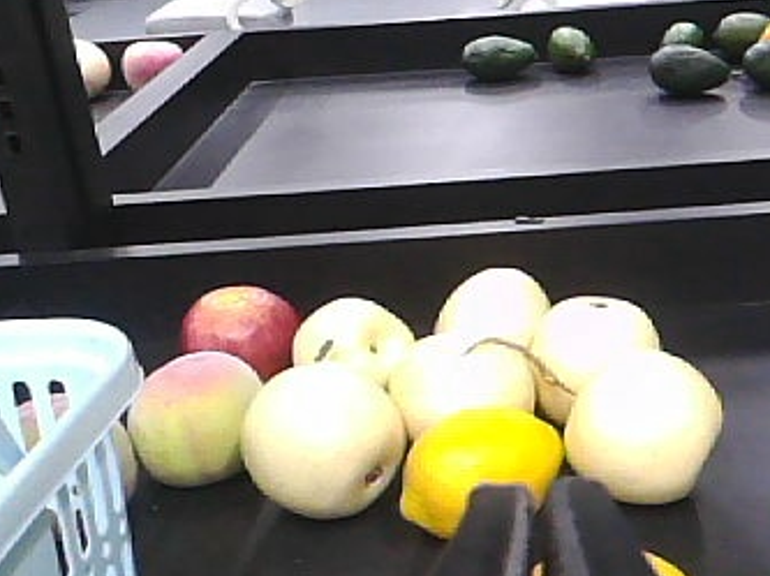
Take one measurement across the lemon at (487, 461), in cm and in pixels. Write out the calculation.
Actual size ≈ 8.5 cm
Edges: (403, 493), (557, 435)
Size in the image = √((557 − 403)² + (493 − 435)²) = 165 px
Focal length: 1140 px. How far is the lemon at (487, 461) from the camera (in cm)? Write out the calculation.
Depth = focal length × actual size / size in the image = 1140 × 8.5 / 165 = 58.7 cm
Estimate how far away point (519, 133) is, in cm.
127.2
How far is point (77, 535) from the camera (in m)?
0.45
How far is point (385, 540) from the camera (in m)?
0.60
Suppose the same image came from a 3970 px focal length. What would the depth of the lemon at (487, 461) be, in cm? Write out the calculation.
Depth = focal length × actual size / size in the image = 3970 × 8.5 / 165 = 204.5 cm
